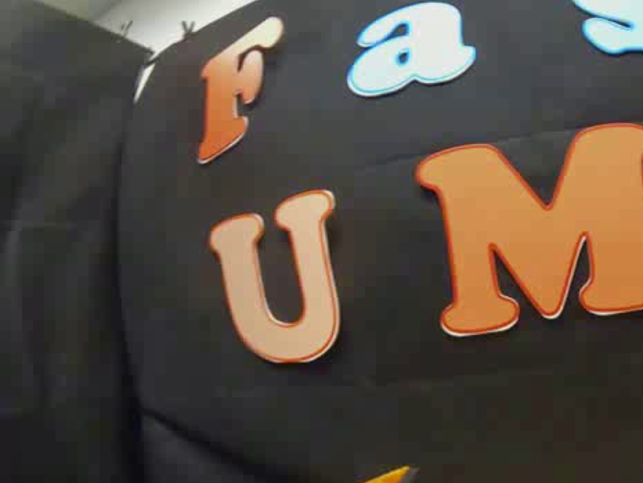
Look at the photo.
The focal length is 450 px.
Looking through the camera, point [304, 38] is about 87.4 centimetres away.
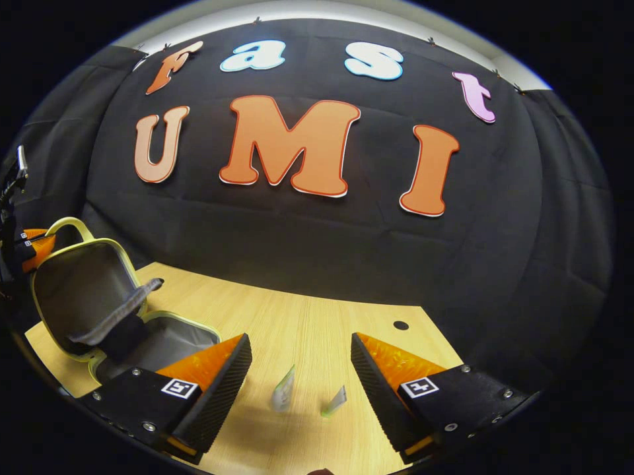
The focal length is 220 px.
Looking through the camera, point [266, 267] is about 65.8 centimetres away.
